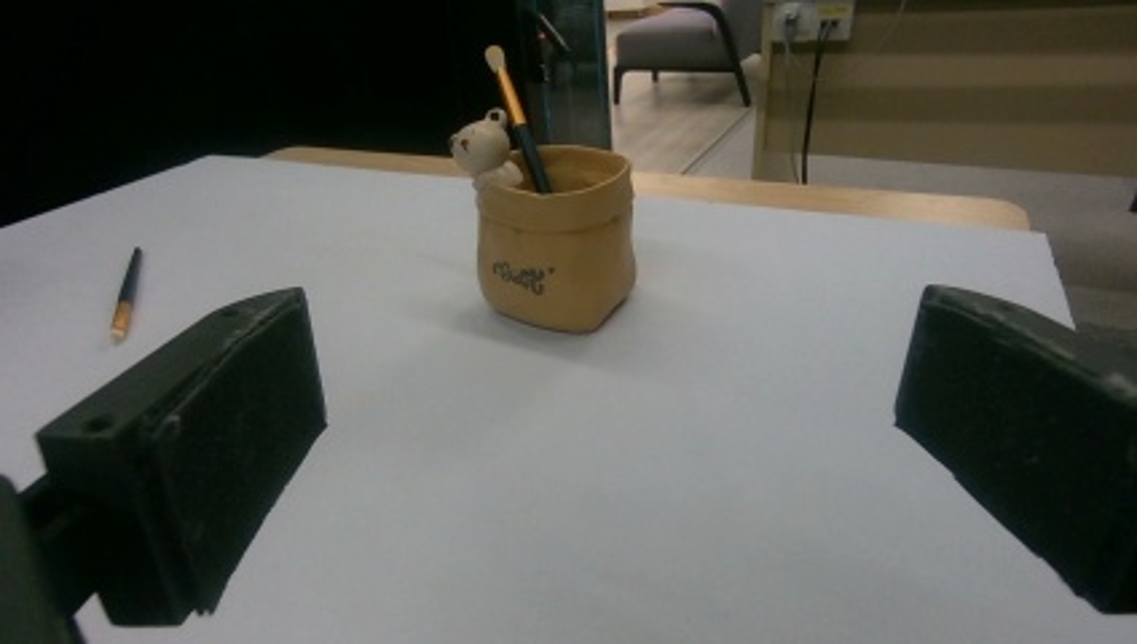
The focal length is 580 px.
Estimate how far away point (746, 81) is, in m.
3.246
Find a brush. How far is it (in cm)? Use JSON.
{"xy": [494, 57], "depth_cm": 31.4}
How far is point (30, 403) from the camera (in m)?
0.302
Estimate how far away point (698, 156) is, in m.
2.545
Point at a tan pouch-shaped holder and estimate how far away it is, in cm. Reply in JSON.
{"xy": [553, 237], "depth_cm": 27.2}
